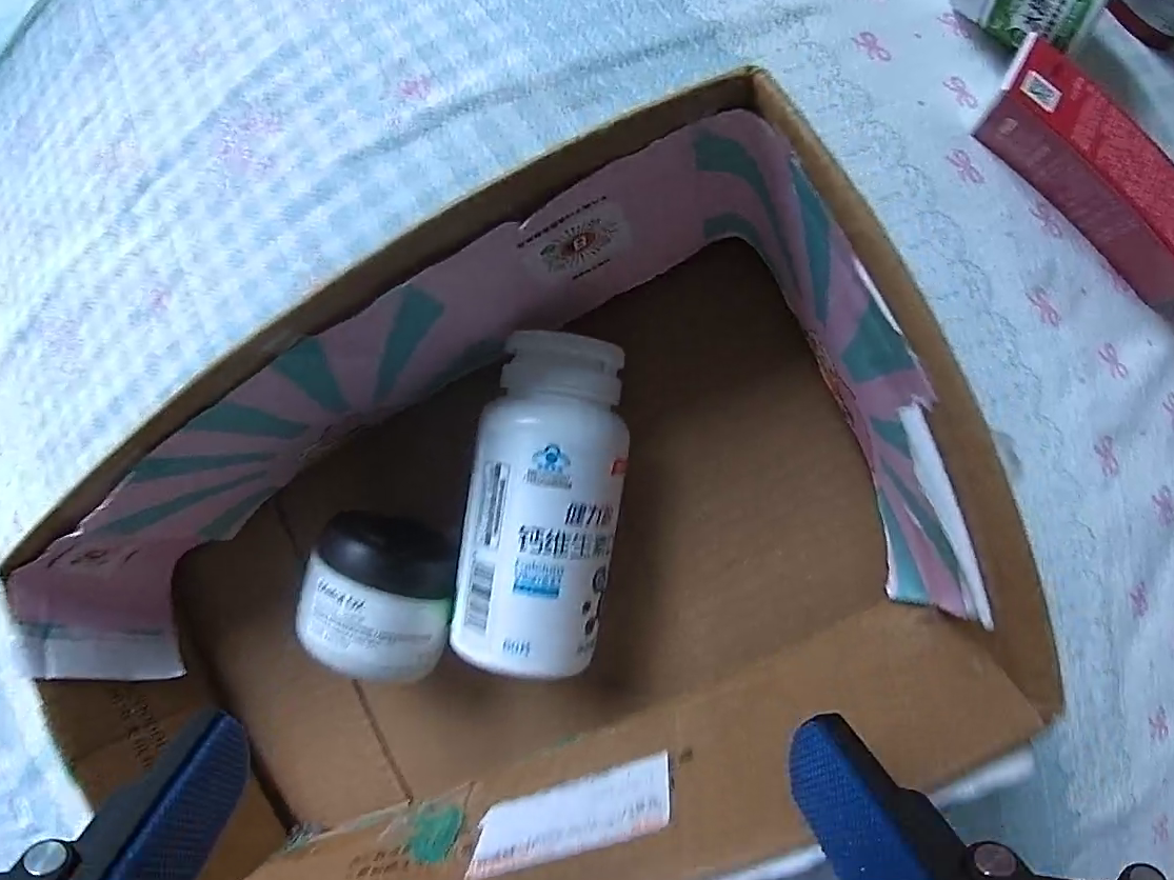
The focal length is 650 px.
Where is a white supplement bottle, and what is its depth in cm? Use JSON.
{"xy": [543, 511], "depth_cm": 18.4}
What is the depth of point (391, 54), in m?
0.218
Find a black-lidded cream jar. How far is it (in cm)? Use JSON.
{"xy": [373, 596], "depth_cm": 20.0}
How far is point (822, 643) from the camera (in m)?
0.190
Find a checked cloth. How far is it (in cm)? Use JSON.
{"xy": [324, 28], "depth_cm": 22.5}
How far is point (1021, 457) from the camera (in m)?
0.174
